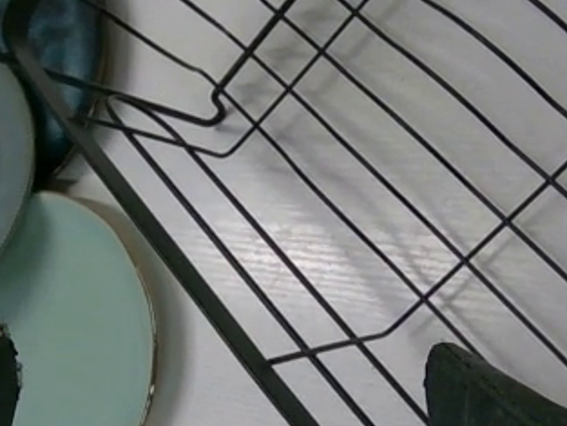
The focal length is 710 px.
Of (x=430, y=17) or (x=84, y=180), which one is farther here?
(x=84, y=180)

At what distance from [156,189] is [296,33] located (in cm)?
12.7

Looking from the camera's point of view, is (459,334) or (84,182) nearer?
(459,334)

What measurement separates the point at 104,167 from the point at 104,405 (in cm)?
20.4

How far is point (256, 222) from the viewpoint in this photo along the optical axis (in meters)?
0.384

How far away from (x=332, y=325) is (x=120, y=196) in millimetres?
160

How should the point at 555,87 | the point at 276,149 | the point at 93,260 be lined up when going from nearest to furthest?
1. the point at 555,87
2. the point at 276,149
3. the point at 93,260

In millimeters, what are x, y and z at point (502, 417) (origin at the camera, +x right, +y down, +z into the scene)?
(32, 30, 104)

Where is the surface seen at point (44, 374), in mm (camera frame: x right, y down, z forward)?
(-159, 107, 457)

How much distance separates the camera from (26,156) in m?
0.449

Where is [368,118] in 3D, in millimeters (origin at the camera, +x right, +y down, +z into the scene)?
(45, -50, 391)

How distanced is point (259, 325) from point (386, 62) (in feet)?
0.525

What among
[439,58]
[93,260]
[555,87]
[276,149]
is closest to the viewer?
[555,87]

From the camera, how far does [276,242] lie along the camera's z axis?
40.6 centimetres

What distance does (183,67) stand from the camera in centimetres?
44.8

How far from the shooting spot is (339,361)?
1.252ft

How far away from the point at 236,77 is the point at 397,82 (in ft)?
0.330

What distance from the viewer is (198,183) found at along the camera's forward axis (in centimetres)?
43.3

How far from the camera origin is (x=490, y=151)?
0.360 m

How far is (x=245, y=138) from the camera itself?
41.5 centimetres

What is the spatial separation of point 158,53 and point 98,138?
69 mm

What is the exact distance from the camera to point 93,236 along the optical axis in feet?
1.442

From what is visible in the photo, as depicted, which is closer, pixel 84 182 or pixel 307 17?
pixel 307 17
